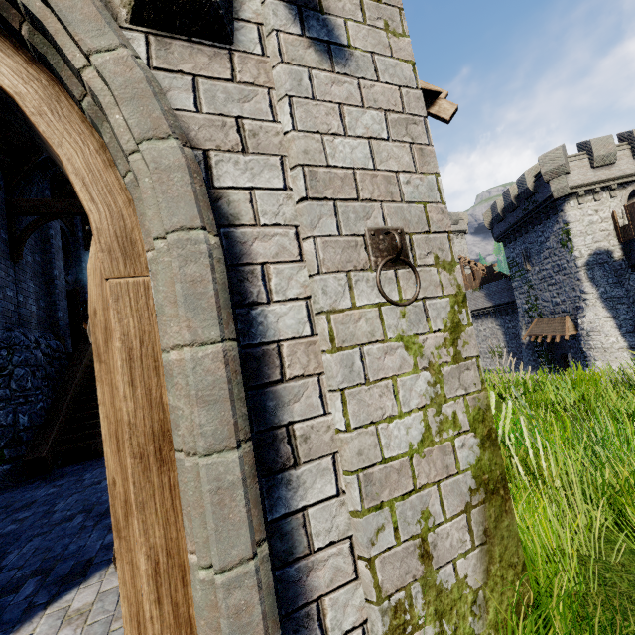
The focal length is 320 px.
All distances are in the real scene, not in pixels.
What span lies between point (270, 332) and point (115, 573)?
3.23 meters

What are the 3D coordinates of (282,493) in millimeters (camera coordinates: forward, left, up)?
(1357, 151, -753)

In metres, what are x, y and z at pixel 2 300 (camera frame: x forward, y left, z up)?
(7.58, 7.52, 0.41)

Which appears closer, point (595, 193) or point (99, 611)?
point (99, 611)

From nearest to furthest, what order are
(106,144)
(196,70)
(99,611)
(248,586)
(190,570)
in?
1. (248,586)
2. (190,570)
3. (106,144)
4. (196,70)
5. (99,611)

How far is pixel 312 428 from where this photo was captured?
1.45 meters

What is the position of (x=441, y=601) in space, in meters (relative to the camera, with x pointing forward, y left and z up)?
(1.51, -0.59, -1.35)

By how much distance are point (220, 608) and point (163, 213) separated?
1.29 metres

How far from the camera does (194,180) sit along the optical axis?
1.20m

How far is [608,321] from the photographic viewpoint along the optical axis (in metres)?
20.5

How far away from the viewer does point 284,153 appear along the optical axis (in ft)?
5.28

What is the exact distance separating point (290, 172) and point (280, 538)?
1680 millimetres

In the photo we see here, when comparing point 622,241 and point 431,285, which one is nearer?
point 431,285

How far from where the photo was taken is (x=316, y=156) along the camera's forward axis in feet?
5.32

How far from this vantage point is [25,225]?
9328 millimetres

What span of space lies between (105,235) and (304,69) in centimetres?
131

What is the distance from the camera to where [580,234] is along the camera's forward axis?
2147cm

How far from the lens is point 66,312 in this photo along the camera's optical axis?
1184 centimetres

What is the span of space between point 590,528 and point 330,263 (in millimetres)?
2994

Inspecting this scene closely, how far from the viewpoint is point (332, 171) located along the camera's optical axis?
64.8 inches

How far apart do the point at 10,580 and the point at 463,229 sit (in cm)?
5634

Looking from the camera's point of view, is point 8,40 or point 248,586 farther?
point 8,40

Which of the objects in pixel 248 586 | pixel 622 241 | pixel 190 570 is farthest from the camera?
pixel 622 241
